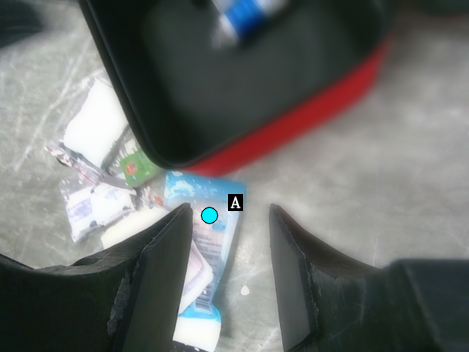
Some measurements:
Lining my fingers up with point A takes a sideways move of 3 cm to the left.
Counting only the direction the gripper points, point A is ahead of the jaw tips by 8 cm.
